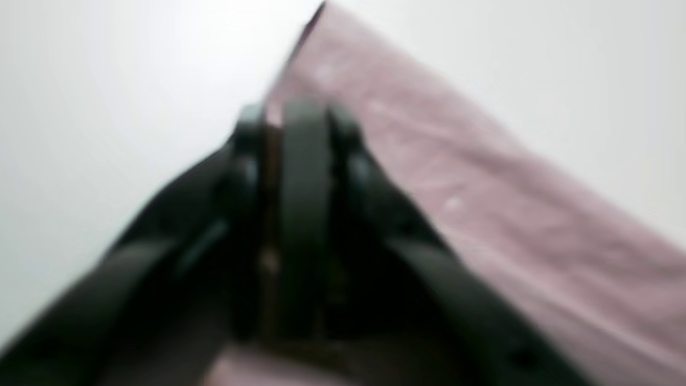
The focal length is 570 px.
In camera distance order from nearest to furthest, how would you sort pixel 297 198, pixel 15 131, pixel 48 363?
pixel 48 363 < pixel 297 198 < pixel 15 131

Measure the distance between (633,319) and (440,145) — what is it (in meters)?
0.100

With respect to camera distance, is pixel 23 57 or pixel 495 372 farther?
pixel 23 57

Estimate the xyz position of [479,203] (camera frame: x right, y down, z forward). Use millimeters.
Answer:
(48, 4, 210)

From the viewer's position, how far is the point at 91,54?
159 millimetres

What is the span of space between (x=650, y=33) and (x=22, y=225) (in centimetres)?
25.1

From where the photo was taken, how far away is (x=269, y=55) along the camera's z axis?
0.182m

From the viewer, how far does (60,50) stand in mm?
156

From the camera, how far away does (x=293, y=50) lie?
7.30 inches

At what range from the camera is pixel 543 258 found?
0.217 meters

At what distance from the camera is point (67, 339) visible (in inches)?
2.43

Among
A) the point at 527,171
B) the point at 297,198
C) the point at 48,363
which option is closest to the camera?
the point at 48,363

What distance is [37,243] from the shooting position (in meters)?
0.148

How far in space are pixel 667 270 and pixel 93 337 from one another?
0.753ft

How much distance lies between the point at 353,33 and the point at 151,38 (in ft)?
0.225

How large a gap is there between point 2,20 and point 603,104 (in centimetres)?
21.6

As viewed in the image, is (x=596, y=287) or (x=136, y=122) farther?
(x=596, y=287)

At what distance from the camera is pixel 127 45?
0.163m

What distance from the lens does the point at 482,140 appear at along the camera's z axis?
21.0 cm

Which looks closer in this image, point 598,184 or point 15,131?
point 15,131

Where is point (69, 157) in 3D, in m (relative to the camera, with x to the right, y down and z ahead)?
(-0.078, -0.010, 0.154)

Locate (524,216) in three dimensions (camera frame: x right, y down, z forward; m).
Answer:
(0.065, 0.008, 0.215)

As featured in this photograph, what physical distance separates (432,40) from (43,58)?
13.0 cm
